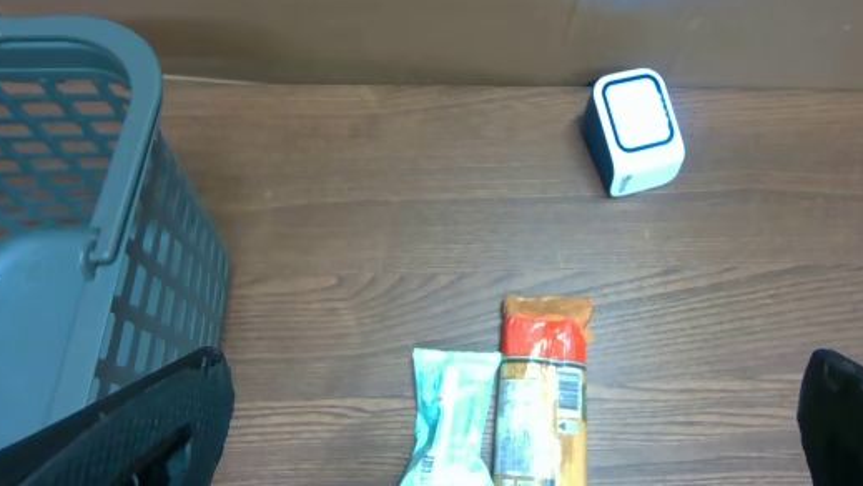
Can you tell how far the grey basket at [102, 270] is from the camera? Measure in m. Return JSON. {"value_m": 0.297}
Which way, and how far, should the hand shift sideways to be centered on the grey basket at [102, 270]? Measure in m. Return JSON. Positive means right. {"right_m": -0.227}
